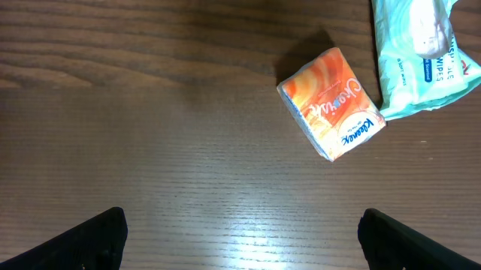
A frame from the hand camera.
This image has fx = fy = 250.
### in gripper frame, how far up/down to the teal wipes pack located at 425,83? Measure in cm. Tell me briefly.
The gripper should go 2.8 cm up.

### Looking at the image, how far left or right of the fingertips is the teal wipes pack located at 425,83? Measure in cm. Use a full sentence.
The left-right offset of the teal wipes pack located at 425,83 with respect to the end effector is 13.6 cm right.

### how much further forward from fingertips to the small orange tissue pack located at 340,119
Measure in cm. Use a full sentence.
Along where the gripper points, the separation between its tips and the small orange tissue pack located at 340,119 is 9.8 cm.

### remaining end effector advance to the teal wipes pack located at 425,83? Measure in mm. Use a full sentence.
The approach-axis offset between the TCP and the teal wipes pack located at 425,83 is 108 mm.

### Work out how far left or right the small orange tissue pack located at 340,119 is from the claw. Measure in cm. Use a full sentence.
Relative to the jaws, the side-to-side position of the small orange tissue pack located at 340,119 is 7.3 cm right.

